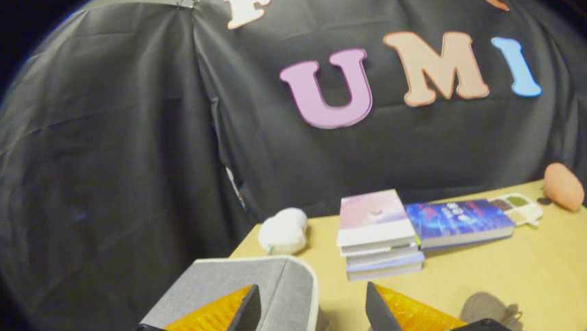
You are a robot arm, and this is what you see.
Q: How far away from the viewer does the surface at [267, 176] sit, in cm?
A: 95.0 cm
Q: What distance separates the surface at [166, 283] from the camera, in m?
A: 0.524 m
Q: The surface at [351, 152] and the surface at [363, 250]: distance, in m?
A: 0.495 m
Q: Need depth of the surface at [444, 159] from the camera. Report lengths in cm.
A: 71.6 cm
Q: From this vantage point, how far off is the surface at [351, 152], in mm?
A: 834 mm
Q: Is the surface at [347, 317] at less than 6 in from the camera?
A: no
